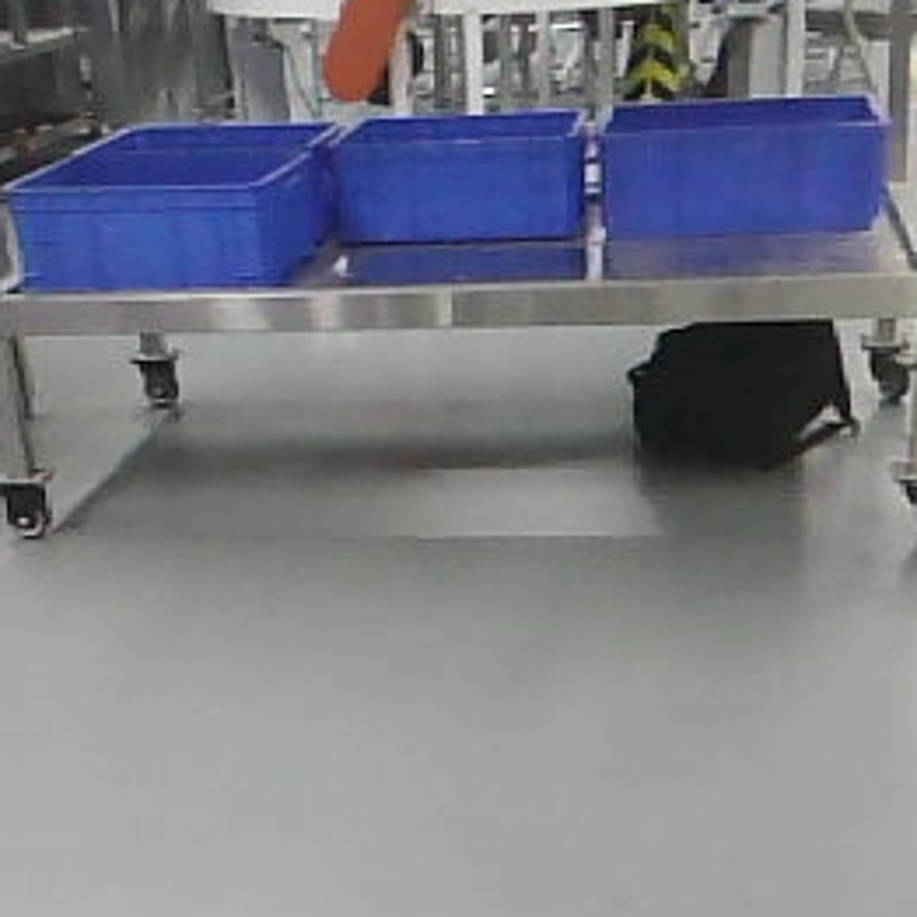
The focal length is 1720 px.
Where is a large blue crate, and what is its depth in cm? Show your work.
Pixel: (705, 166)
Opposite edges: (602, 173), (882, 162)
Size in pixels = √((882 - 602)² + (173 - 162)²) = 280 px
Actual size ≈ 42.0 cm
Depth = focal length × actual size / size in pixels = 1720 × 42.0 / 280 = 258.0 cm
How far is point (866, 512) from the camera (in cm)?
258.9
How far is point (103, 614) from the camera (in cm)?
241.7
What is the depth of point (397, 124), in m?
2.87
